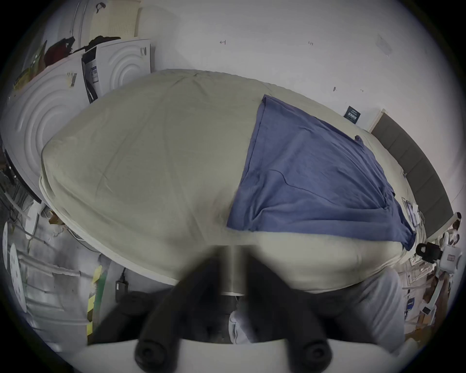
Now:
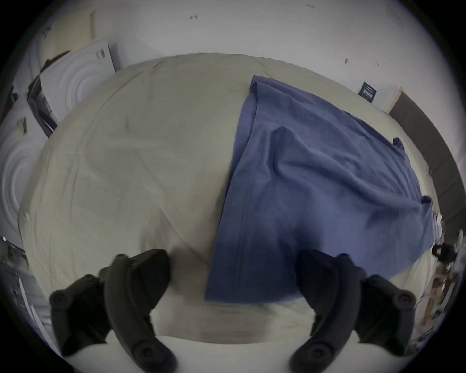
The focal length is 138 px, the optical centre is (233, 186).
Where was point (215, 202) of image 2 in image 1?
[255, 125]
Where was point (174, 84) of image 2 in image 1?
[220, 87]
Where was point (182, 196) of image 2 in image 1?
[242, 121]
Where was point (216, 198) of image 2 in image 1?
[255, 124]
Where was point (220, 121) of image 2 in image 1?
[252, 107]
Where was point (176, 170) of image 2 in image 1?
[238, 115]
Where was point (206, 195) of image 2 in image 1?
[251, 123]
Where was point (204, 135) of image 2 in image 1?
[246, 109]
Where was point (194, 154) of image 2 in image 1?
[244, 113]
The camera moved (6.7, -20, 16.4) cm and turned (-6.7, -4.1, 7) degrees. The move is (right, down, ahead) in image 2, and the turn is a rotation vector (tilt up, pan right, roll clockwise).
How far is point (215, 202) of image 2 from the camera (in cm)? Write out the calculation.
Match in image 1: (255, 125)
Lens distortion: too large to triangulate
Depth by eye: about 11.6 cm
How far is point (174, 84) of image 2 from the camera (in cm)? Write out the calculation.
Match in image 1: (220, 87)
Lens distortion: too large to triangulate
Depth by eye: about 24.9 cm
